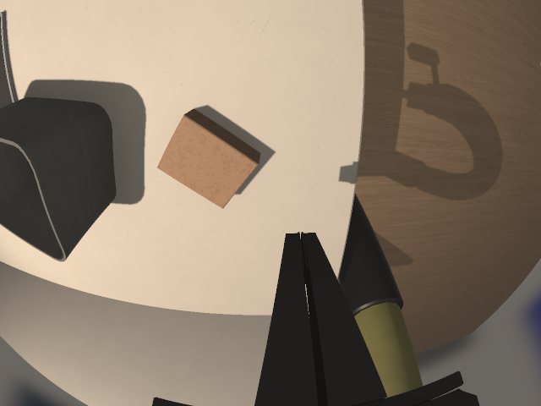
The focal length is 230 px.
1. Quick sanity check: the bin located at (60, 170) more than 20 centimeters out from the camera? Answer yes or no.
No.
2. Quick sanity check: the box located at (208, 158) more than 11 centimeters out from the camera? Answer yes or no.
Yes.
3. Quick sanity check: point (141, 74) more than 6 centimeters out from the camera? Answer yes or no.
Yes.
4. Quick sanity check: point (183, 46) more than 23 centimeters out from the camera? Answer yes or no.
No.
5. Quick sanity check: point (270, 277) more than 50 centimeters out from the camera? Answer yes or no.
No.
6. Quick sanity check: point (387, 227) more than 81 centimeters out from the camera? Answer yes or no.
Yes.
